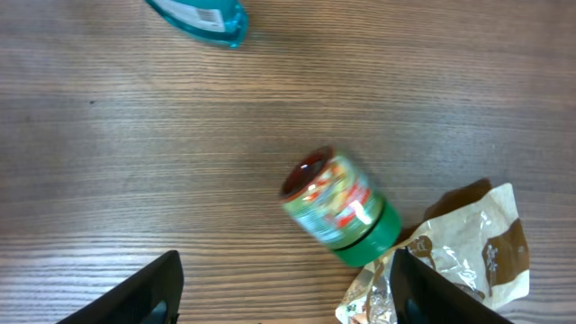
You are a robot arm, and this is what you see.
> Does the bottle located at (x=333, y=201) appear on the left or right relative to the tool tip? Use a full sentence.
To bring the tool in line with the bottle located at (x=333, y=201), nudge it right.
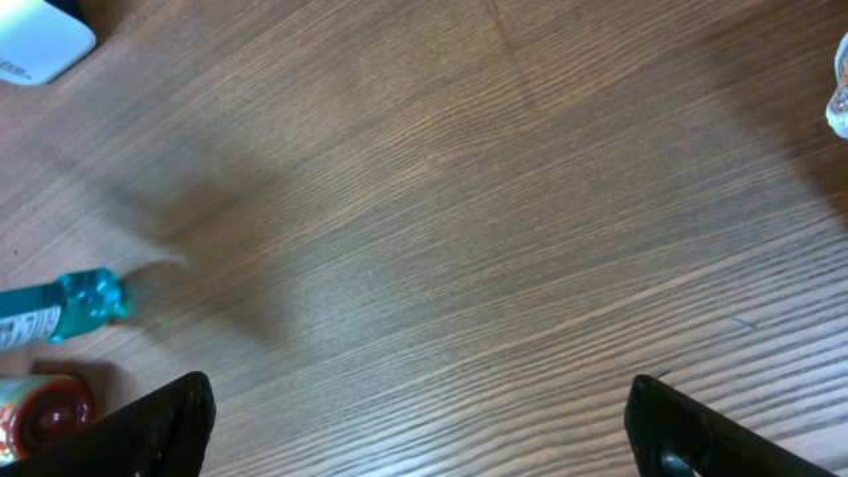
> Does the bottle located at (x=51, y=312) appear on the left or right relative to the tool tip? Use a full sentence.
To bring the tool in line with the bottle located at (x=51, y=312), nudge it left.
